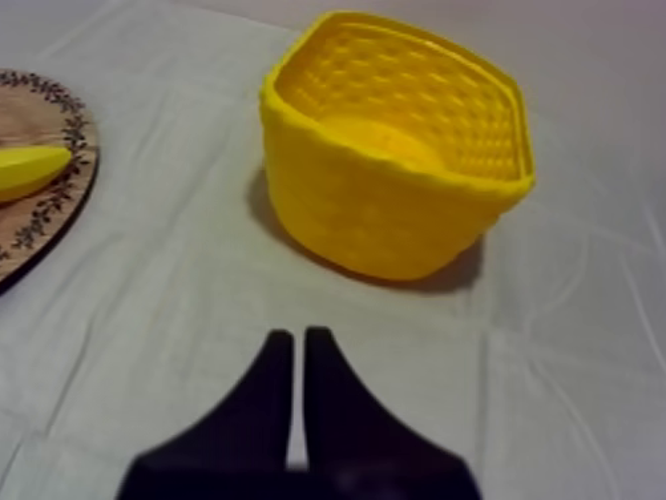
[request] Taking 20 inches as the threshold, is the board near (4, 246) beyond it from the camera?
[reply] No
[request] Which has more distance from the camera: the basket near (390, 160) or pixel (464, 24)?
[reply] Pixel (464, 24)
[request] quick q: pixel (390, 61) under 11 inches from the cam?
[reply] No
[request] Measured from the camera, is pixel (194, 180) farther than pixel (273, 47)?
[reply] No
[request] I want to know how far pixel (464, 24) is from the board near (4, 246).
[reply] Roughly 21.1 inches
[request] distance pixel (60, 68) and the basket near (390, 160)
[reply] Roughly 14.6 inches
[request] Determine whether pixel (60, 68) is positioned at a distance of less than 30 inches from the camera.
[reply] Yes
